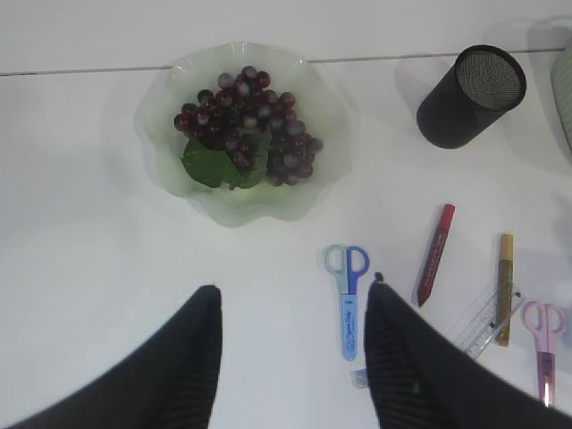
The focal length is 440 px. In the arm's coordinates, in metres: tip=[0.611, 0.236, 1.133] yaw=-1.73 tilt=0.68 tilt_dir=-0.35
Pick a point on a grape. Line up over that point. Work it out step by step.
Grape: pixel (225, 79)
Where the gripper would land: (236, 329)
Error right in the picture ≈ -0.026 m
Error up in the picture ≈ 0.258 m
Picture right, in the arm's axes = (cos(yaw), sin(yaw)) = (cos(-1.73), sin(-1.73)) = (-0.159, -0.987)
Picture up, in the arm's axes = (-sin(yaw), cos(yaw)) = (0.987, -0.159)
Move = error right · picture right + error up · picture up = -0.026 · (-0.159, -0.987) + 0.258 · (0.987, -0.159) = (0.259, -0.015) m
New position = tip + move = (0.611, 0.236) + (0.259, -0.015) = (0.870, 0.221) m
Distance to move = √(0.259² + (-0.015)²) = 0.259 m
Lined up before moving (within 0.02 m)? 0.259 ≥ 0.02, so no
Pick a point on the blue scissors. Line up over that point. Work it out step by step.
Blue scissors: pixel (344, 273)
Where the gripper would land: (236, 329)
Error right in the picture ≈ 0.118 m
Error up in the picture ≈ 0.064 m
Picture right, in the arm's axes = (cos(yaw), sin(yaw)) = (cos(-1.73), sin(-1.73)) = (-0.159, -0.987)
Picture up, in the arm's axes = (-sin(yaw), cos(yaw)) = (0.987, -0.159)
Move = error right · picture right + error up · picture up = 0.118 · (-0.159, -0.987) + 0.064 · (0.987, -0.159) = (0.044, -0.127) m
New position = tip + move = (0.611, 0.236) + (0.044, -0.127) = (0.655, 0.109) m
Distance to move = √(0.044² + (-0.127)²) = 0.134 m
Lined up before moving (within 0.02 m)? 0.134 ≥ 0.02, so no
